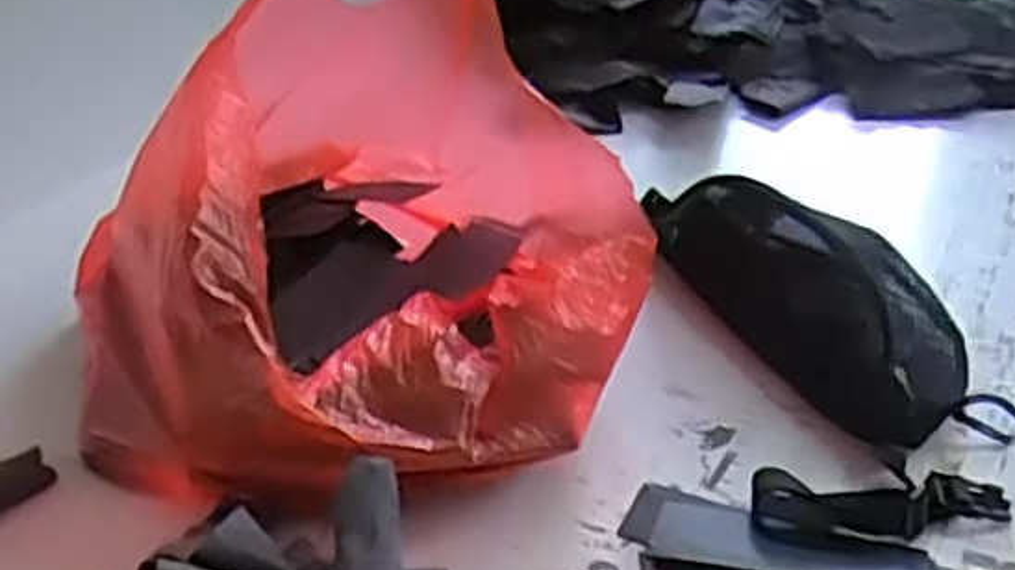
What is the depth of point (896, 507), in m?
0.652
